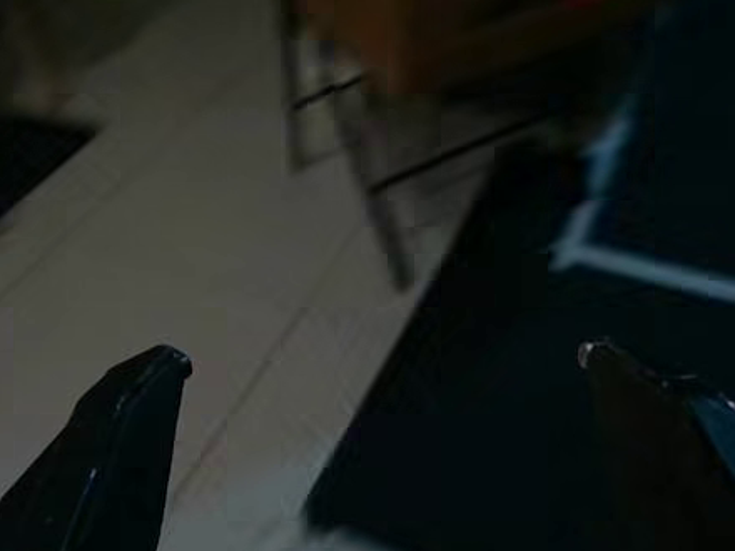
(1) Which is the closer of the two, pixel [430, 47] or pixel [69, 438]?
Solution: Pixel [69, 438]
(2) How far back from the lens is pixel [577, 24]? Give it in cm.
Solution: ~90.6 cm
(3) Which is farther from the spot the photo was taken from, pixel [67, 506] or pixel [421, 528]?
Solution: Pixel [421, 528]
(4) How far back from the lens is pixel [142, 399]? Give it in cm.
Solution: ~8.7 cm
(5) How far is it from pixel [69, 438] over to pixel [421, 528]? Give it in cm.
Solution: ~83.0 cm
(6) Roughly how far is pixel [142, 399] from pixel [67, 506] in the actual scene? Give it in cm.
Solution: ~2.0 cm
